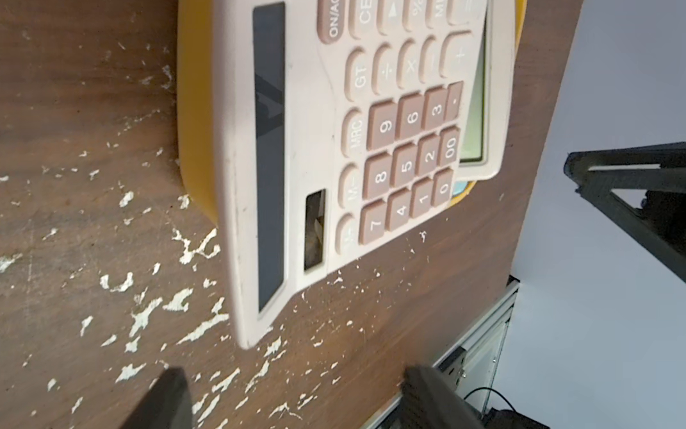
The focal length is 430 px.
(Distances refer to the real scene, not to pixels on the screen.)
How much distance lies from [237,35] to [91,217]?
123mm

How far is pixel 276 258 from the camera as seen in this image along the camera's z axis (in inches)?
5.99

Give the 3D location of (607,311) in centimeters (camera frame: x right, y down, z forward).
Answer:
(39.7, 13.0, 74.4)

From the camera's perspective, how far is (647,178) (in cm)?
26.1

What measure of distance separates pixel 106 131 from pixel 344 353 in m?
0.303

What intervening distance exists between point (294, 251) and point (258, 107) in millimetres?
58

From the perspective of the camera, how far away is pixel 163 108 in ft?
0.618

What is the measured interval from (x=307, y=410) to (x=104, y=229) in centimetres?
26.9

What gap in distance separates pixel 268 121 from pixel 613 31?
2.234ft

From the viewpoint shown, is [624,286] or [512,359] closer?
[624,286]

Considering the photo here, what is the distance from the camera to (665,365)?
720 mm

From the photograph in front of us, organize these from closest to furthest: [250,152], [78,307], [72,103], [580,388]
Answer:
[250,152] → [72,103] → [78,307] → [580,388]

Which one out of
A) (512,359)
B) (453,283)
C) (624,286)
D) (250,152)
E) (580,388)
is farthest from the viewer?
(512,359)

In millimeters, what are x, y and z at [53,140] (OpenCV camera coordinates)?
(-116, -27, 158)

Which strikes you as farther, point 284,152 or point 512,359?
point 512,359

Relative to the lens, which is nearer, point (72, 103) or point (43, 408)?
point (72, 103)

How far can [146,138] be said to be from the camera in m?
0.188

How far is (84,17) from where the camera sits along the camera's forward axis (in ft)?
0.486

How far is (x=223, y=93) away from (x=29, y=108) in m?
0.094

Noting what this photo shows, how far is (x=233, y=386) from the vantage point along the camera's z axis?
30.7 centimetres

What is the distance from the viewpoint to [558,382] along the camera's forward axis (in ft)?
2.685

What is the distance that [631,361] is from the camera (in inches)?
29.35

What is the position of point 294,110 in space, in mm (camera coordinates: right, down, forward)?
(-16, -32, 136)
